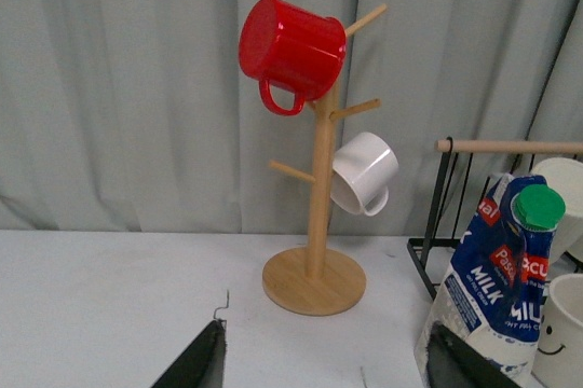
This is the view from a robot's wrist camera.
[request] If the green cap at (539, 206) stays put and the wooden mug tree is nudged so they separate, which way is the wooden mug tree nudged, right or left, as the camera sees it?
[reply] left
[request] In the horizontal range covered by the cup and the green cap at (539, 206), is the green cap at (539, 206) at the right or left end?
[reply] right
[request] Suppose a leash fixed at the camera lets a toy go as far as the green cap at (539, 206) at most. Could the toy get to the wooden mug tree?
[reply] no
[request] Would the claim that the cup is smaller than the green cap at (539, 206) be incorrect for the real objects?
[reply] yes
